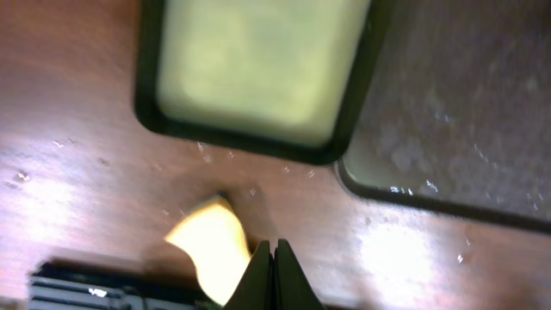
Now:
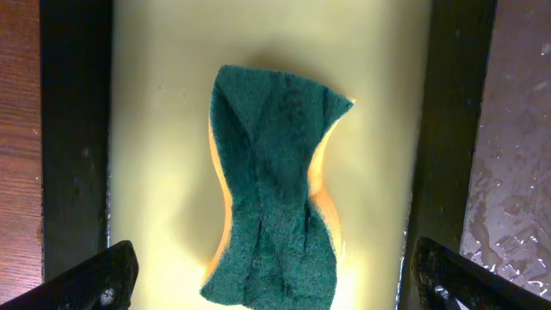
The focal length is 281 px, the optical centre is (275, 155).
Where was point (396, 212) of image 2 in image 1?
[354, 34]
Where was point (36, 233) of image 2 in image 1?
[110, 12]
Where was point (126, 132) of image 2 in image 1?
out of view
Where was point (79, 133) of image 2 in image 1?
out of view
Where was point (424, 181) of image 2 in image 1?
[374, 13]
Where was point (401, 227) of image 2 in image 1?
[355, 45]
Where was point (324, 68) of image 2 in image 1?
out of view
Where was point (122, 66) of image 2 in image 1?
out of view
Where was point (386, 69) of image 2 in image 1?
out of view
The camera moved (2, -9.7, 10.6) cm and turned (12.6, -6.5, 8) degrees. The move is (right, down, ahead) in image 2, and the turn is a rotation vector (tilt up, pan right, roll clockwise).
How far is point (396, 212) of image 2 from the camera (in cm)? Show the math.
In image 1: (354, 34)
Lens distortion: small
Without the rotation = (354, 34) rotated by (-12.6, 6.5, -8) degrees = (370, 88)
Parallax in y = 88 − 212 = -124 px
Pixels from centre = 88 − 155 = -67 px
Depth = (focal length × move down − pixels from centre × move ahead) ÷ parallax = (281 × (-9.7) − (-67) × 10.6) ÷ (-124) = (-2725.7 − (-710.2)) ÷ (-124) = -2015.5 ÷ (-124) = 16.3 cm
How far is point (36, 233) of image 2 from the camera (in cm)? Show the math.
In image 1: (110, 12)
Lens distortion: small
Without the rotation = (110, 12) rotated by (-12.6, 6.5, -8) degrees = (148, 107)
Parallax in y = 107 − 233 = -126 px
Pixels from centre = 107 − 155 = -48 px
Depth = (focal length × move down − pixels from centre × move ahead) ÷ parallax = (281 × (-9.7) − (-48) × 10.6) ÷ (-126) = (-2725.7 − (-508.8)) ÷ (-126) = -2216.9 ÷ (-126) = 17.6 cm
